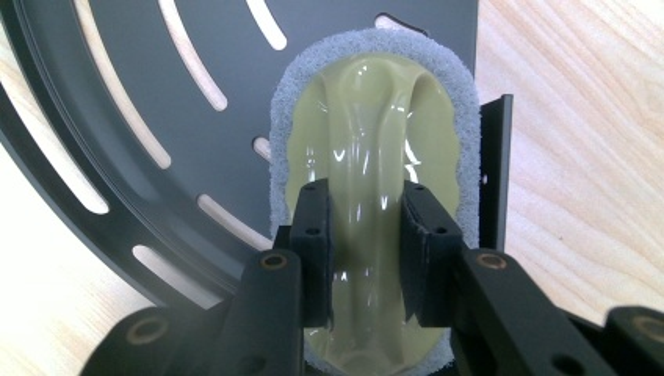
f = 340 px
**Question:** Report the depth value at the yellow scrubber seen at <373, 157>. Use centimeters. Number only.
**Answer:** 9.1

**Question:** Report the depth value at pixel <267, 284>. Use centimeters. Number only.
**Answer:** 6.4

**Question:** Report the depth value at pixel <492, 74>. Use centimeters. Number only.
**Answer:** 15.8

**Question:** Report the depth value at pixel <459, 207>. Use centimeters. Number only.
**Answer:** 11.4

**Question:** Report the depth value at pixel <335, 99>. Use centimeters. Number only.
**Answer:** 9.3

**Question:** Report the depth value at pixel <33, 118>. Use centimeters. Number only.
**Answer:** 17.1

